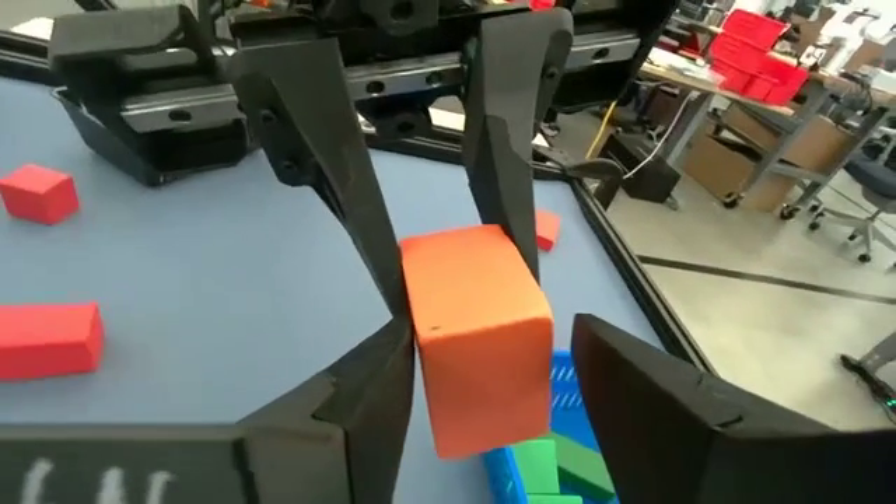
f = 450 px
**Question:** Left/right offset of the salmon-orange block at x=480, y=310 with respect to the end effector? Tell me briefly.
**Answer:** Close to 0.4 centimeters to the left.

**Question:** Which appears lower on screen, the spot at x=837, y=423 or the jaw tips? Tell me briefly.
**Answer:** In the image, the spot at x=837, y=423 appears lower than the jaw tips.

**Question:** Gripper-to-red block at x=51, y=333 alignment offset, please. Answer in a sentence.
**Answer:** The offset is 22.5 centimeters to the left and 6.8 centimeters down.

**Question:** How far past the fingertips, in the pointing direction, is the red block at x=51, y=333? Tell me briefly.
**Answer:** Around 11.3 centimeters to go.

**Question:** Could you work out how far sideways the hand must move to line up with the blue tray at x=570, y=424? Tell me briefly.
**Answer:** About 7.5 centimeters to the right, I think.

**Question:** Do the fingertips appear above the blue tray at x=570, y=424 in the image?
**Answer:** Yes.

